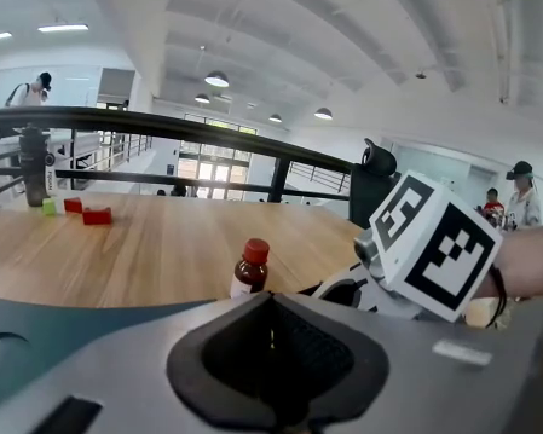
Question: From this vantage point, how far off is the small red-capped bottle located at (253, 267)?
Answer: 0.2 m.

